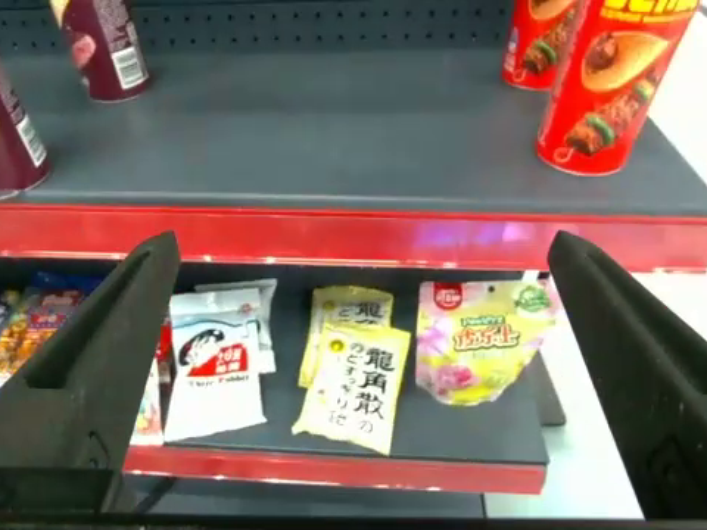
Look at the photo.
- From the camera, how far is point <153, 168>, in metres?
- 0.378 metres
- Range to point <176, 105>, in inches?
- 18.5 inches
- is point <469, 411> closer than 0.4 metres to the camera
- No
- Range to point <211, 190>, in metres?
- 0.354 metres
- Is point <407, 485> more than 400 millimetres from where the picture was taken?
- Yes
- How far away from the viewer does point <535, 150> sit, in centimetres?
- 40.0 centimetres
